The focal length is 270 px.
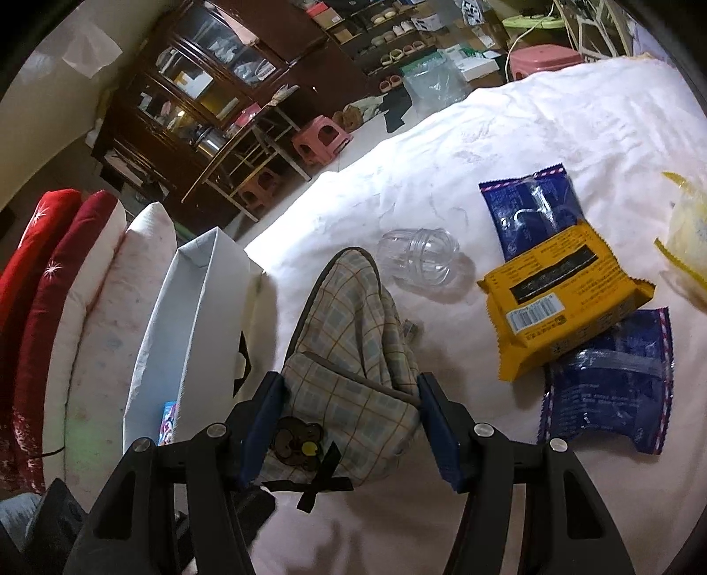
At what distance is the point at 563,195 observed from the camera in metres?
0.133

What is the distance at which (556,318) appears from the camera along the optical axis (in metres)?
0.102

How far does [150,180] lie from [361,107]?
201.2cm

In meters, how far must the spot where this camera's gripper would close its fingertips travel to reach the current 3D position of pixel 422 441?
0.059

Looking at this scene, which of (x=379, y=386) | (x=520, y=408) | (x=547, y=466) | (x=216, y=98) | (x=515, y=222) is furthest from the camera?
(x=216, y=98)

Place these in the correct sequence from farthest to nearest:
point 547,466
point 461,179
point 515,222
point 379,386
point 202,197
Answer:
point 202,197 > point 461,179 > point 515,222 > point 379,386 > point 547,466

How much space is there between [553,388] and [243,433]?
138 millimetres

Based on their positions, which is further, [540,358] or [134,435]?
[134,435]

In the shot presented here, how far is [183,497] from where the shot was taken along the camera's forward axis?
13.3 centimetres

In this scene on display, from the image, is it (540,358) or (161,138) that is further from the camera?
(161,138)

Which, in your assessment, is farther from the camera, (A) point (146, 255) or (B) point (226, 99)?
(B) point (226, 99)

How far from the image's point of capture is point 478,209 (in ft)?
0.618

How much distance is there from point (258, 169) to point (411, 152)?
1.473 metres

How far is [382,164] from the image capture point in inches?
12.60

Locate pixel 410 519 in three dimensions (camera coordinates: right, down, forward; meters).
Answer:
(0.035, 0.119, 0.118)

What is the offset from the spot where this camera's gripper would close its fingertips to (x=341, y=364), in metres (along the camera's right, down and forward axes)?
(-0.004, -0.016, -0.026)

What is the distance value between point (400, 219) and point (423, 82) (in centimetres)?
102.8

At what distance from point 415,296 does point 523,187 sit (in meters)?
0.119

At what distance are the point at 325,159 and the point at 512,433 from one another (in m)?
1.645

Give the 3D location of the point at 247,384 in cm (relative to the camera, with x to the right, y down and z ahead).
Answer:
(-11.1, 8.1, 27.8)

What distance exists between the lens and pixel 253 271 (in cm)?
34.1

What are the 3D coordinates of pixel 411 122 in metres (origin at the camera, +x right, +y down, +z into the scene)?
(0.305, -0.920, 1.090)

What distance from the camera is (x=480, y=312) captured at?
0.514ft

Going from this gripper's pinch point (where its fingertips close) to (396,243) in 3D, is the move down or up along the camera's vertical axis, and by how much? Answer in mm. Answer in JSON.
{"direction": "up", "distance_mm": 84}

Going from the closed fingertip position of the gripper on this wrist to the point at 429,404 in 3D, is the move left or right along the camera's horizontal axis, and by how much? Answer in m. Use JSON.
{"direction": "right", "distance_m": 0.027}

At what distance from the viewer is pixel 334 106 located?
5.139 ft

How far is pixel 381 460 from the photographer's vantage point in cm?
8.5
